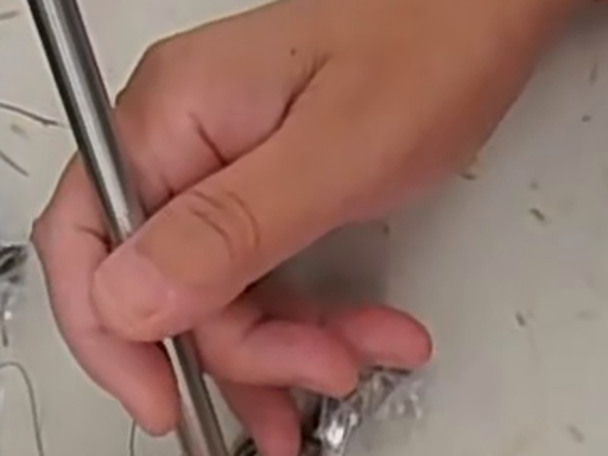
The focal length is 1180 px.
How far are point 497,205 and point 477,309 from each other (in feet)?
0.096

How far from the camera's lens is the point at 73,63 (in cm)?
21.7

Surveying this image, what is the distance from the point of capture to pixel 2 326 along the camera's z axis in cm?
29.0

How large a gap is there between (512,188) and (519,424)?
2.43 inches

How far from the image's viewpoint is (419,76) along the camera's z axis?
9.54 inches

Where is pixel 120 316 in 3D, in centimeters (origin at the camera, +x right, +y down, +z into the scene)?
(-3.5, 1.7, 22.2)

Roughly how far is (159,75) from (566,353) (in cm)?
12.9

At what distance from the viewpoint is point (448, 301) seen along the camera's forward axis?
1.004 feet

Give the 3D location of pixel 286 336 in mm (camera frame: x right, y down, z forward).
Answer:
(-4, 23, 253)

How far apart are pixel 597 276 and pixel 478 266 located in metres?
0.029

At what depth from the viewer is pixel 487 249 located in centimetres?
31.2

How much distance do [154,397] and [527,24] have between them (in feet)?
0.368

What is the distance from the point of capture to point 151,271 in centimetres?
22.5

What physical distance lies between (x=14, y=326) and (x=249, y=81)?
0.099m

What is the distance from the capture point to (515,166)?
32.0 cm

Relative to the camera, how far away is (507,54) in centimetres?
25.6

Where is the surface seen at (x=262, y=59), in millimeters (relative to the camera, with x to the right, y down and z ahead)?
(-8, -34, 238)

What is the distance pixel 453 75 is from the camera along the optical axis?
246mm
